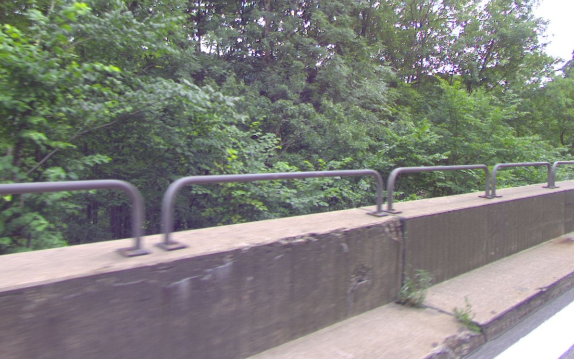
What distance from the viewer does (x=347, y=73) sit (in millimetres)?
19653

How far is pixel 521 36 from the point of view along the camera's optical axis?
28.8 metres

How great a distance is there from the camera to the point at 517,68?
1540 inches

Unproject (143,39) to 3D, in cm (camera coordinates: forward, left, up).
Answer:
(964, 306, 286)

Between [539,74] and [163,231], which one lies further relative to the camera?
[539,74]

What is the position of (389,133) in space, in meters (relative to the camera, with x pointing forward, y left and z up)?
(17.57, -3.53, 1.60)

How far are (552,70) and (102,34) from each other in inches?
1276

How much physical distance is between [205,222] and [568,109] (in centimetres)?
3203

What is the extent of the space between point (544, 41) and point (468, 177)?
13.1 m

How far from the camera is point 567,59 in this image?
106 ft

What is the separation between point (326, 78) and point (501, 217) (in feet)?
47.9

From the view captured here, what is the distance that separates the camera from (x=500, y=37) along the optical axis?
28.5m

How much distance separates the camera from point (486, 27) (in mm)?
31791

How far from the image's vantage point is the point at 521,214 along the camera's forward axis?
671cm

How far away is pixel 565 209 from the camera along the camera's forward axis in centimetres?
797

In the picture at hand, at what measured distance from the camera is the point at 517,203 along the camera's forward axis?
6518 mm

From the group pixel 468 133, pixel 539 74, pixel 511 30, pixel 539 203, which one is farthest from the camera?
pixel 539 74

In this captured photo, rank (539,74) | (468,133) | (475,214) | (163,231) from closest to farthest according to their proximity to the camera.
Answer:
(475,214)
(163,231)
(468,133)
(539,74)

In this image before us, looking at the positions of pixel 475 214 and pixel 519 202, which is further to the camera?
pixel 519 202

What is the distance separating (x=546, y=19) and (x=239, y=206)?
26767 millimetres

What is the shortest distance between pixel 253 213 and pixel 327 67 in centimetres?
895

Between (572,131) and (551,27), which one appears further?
(572,131)

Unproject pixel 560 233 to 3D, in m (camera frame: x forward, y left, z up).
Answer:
(7.95, -4.07, -0.76)
